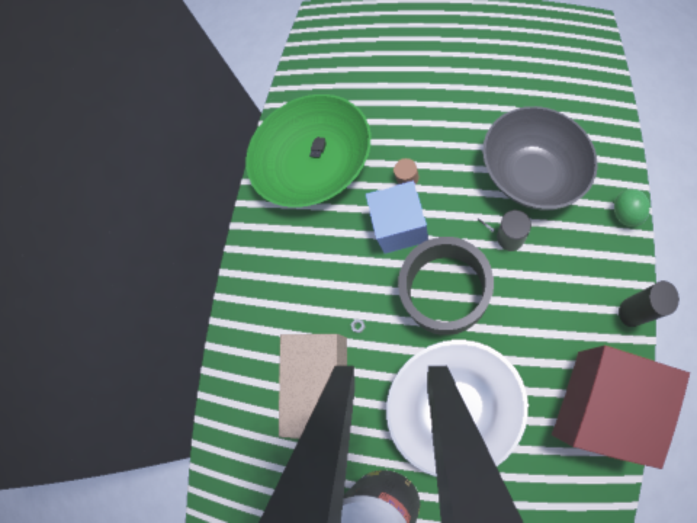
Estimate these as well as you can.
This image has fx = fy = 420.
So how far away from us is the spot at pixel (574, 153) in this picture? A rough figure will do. That's 42cm.
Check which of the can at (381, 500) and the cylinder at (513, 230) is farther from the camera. The cylinder, I'd say.
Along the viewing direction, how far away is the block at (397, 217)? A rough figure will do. About 41cm from the camera.
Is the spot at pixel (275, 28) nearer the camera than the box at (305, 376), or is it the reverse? The box at (305, 376) is in front.
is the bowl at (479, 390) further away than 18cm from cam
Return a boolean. true
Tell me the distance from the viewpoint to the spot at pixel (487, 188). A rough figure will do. Its depth is about 45cm.
